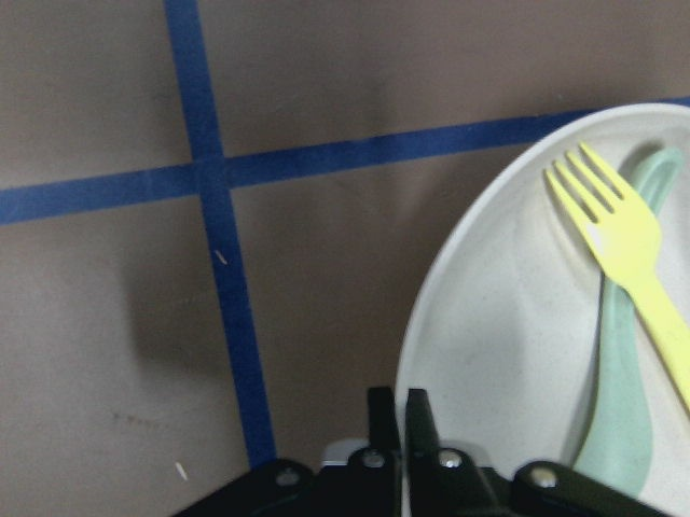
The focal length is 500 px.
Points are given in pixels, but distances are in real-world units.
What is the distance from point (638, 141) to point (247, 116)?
0.156 meters

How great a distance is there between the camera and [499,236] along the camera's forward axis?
19.3 cm

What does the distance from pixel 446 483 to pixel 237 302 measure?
99 millimetres

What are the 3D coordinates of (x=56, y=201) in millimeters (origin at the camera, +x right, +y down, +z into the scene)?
(-92, -19, 158)

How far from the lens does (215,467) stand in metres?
0.181

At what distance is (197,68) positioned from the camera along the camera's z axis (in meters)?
0.167

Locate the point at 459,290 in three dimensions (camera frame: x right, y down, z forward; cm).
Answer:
(4.2, 1.1, 18.8)

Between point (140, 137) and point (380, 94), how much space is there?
86mm

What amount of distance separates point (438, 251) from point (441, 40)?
0.081 m

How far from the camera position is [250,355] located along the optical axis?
180mm

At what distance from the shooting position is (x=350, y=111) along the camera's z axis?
0.184 m

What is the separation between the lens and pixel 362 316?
0.192 meters

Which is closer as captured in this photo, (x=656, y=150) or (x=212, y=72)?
(x=212, y=72)

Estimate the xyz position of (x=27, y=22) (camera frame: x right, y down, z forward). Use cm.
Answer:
(-9.8, -7.3, 15.1)

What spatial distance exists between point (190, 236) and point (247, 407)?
6.5cm

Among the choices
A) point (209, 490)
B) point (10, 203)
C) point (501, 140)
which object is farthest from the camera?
point (501, 140)

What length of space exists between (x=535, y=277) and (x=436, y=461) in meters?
0.112

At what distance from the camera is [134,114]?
6.40 inches

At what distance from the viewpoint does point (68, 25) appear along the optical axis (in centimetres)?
15.5

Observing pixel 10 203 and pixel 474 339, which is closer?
pixel 10 203

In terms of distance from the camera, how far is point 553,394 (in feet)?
0.683

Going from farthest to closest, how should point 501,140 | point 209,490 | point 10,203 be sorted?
point 501,140 → point 209,490 → point 10,203

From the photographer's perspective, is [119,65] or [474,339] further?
[474,339]
